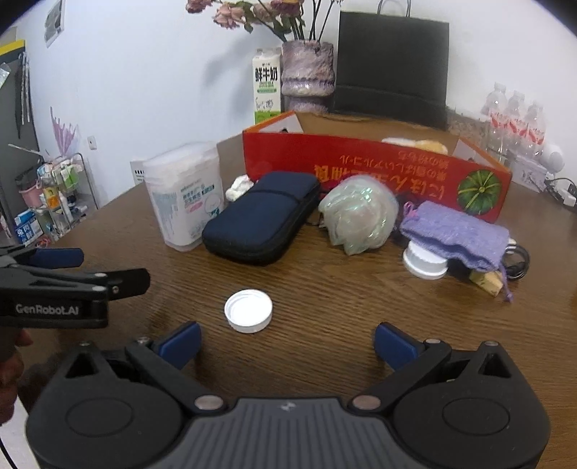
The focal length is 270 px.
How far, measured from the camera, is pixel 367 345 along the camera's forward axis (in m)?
0.154

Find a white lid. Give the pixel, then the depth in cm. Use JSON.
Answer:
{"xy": [426, 261], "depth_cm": 19.1}

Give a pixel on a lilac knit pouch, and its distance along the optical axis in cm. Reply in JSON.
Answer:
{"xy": [456, 235], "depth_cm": 18.9}

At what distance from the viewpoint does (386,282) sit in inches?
7.68

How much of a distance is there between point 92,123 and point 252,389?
5.310ft

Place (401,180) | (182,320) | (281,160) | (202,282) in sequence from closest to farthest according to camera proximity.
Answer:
(182,320), (202,282), (401,180), (281,160)

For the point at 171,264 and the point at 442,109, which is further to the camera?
the point at 442,109

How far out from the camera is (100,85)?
34.09 inches

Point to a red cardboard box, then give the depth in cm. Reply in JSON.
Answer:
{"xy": [379, 169], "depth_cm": 27.2}

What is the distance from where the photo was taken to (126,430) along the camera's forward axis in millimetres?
39

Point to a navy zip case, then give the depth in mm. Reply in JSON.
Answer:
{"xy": [261, 218], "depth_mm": 218}

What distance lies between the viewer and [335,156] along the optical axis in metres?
0.278

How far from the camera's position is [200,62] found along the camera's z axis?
27.04 inches

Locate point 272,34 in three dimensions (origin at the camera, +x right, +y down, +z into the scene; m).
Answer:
(-0.049, -0.652, 0.568)

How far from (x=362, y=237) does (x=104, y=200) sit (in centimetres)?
173.1

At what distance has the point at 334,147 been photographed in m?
0.272

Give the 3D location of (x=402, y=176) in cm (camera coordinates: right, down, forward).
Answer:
(12.6, -9.3, 27.0)

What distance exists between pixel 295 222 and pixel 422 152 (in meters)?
0.161

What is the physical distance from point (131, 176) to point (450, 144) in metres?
1.346

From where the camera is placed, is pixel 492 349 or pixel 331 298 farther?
pixel 331 298

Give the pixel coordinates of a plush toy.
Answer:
[414,144]

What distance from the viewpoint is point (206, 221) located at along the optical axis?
232 millimetres

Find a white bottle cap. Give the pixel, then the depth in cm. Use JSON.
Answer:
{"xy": [248, 310], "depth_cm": 16.6}
